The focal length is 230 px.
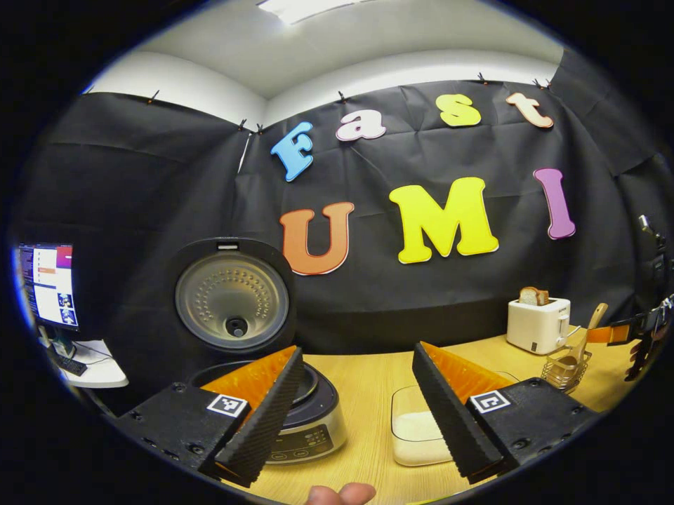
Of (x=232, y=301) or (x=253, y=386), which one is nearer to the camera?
(x=253, y=386)

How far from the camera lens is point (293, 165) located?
0.900m

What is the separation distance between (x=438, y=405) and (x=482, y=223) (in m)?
0.646

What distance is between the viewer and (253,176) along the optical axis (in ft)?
3.204

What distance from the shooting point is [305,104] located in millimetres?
1126

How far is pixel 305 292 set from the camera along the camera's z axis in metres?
0.750

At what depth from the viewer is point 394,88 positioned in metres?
0.728

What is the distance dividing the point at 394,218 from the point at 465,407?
666mm

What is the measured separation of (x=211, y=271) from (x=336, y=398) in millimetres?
263

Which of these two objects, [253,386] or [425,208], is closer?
[253,386]

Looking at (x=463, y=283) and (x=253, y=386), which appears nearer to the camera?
(x=253, y=386)

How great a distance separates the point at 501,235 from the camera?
0.532 meters

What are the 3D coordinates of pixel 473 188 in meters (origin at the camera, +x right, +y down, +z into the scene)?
(0.421, -0.233, 0.575)

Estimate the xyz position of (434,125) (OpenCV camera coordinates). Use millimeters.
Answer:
(344, -538, 635)

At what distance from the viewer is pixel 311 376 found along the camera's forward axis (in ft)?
0.890

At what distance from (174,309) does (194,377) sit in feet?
0.393

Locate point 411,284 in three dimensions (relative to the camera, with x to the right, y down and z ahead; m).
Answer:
(0.221, 0.110, 0.636)

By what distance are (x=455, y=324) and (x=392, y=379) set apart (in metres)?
0.285

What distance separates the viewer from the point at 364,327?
2.205ft

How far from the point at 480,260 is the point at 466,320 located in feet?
0.714

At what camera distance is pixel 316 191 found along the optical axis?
2.723ft

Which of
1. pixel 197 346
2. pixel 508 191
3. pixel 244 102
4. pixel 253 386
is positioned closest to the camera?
pixel 253 386

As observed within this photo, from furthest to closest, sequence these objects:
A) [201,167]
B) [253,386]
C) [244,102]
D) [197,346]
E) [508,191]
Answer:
[244,102] > [201,167] > [508,191] > [197,346] > [253,386]
